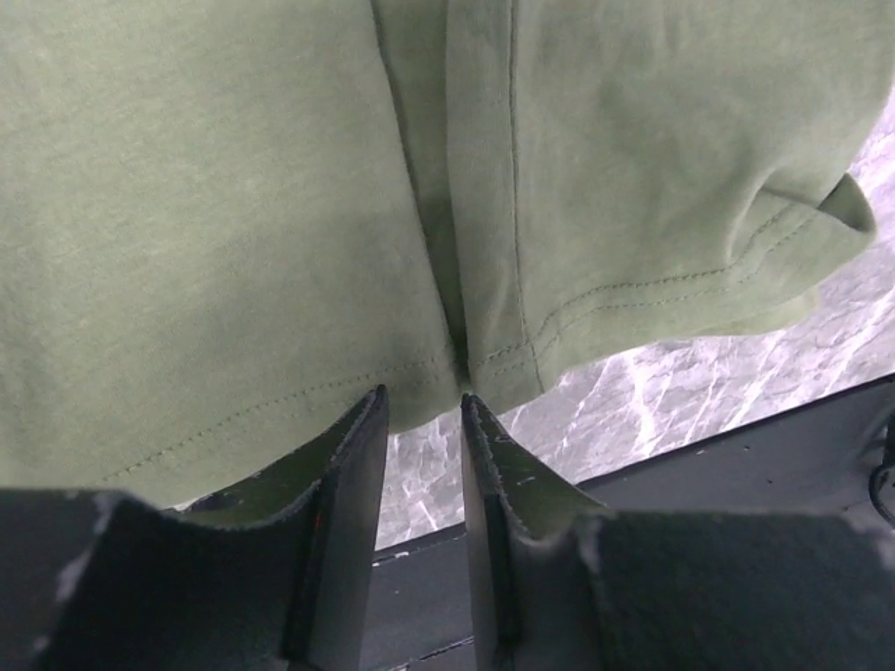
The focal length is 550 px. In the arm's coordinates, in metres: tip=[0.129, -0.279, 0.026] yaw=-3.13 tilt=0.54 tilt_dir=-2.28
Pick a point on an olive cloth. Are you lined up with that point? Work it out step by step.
Olive cloth: at (277, 208)
Spot straight below the gripper: (416, 392)
Gap right in the picture ≈ -0.030 m
Gap up in the picture ≈ 0.053 m
Picture right, in the arm's axes = (cos(yaw), sin(yaw)) = (cos(-3.13), sin(-3.13)) = (-1.000, -0.012)
Picture up, in the arm's axes = (-sin(yaw), cos(yaw)) = (0.012, -1.000)
Move = gap right · picture right + gap up · picture up = -0.030 · (-1.000, -0.012) + 0.053 · (0.012, -1.000) = (0.031, -0.053) m
Goal = tip + move = (0.129, -0.279) + (0.031, -0.053) = (0.160, -0.332) m
Distance to move = √(0.031² + (-0.053)²) = 0.061 m
Lined up (within 0.02 m)? 0.061 ≥ 0.02, so no
